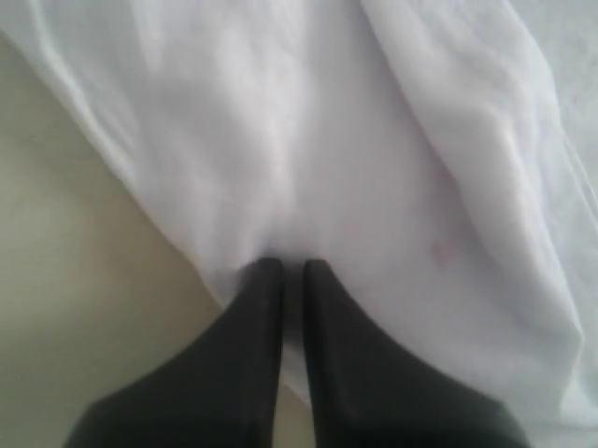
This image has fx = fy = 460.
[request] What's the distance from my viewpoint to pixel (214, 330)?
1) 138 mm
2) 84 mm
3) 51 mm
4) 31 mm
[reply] 2)
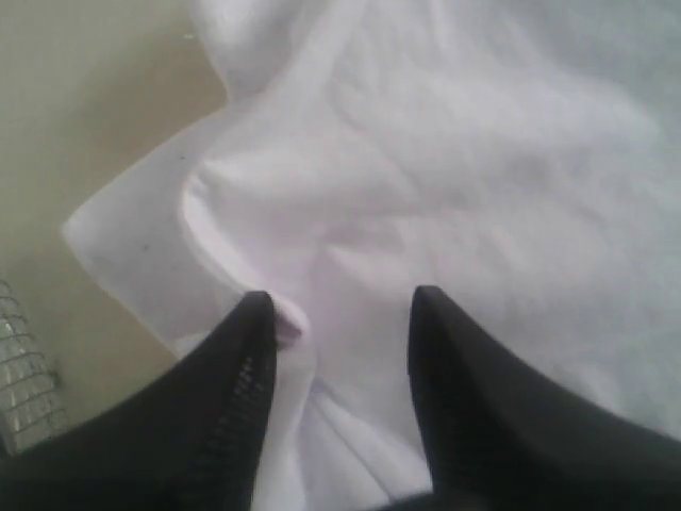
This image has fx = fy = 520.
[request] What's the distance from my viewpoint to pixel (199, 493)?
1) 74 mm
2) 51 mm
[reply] 1)
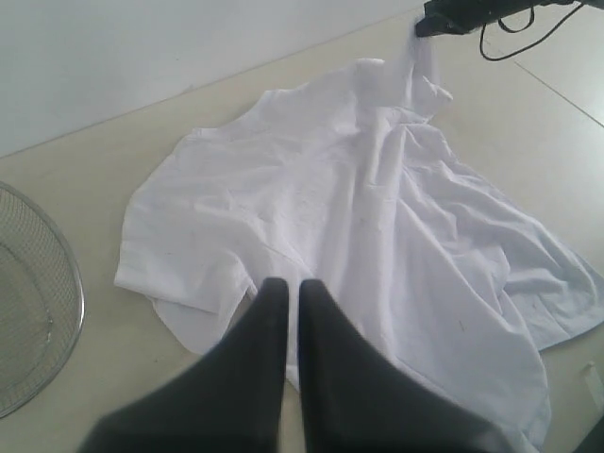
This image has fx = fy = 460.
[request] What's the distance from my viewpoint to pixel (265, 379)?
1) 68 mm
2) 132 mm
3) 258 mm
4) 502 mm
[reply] 1)
